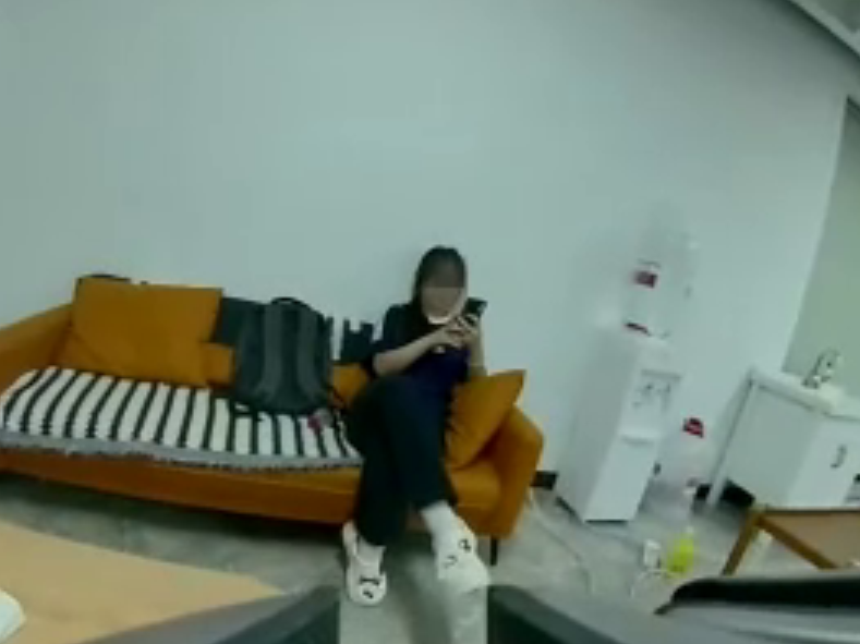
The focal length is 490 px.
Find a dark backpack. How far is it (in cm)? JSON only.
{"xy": [286, 344], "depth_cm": 167.9}
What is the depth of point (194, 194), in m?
1.661
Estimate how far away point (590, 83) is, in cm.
182.6
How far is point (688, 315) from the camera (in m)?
2.094
